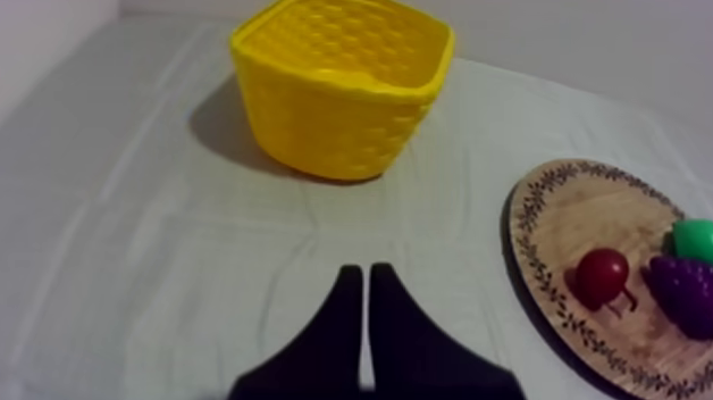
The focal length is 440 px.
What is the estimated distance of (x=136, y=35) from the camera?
58.6 centimetres

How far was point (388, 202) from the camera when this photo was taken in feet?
1.37

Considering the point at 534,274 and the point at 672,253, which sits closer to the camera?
the point at 534,274

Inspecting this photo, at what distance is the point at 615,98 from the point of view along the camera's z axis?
0.68 meters

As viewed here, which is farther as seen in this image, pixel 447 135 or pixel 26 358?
pixel 447 135

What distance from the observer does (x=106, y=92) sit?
472 mm

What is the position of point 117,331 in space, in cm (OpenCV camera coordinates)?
(-17.2, 9.4, 27.2)

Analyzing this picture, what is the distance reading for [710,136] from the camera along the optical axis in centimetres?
69.6

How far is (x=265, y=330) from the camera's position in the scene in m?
0.30

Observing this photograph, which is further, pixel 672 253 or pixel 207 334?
pixel 672 253

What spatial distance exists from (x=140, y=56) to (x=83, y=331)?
1.384 feet

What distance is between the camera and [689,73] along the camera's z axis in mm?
627

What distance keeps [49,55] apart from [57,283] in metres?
0.38

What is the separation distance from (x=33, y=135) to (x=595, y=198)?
65.1 centimetres

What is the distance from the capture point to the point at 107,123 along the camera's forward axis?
1.414ft

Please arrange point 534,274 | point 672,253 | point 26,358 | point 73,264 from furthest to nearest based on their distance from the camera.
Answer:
point 672,253
point 534,274
point 73,264
point 26,358

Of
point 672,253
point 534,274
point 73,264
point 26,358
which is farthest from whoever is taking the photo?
point 672,253

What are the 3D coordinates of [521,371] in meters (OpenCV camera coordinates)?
(0.124, 0.128, 0.296)

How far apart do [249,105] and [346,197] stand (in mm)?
127

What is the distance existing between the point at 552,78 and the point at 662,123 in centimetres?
26.1

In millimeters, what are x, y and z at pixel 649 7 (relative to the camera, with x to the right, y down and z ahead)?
(494, -325, 566)

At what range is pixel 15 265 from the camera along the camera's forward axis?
288mm

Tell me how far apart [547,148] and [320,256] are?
0.35m
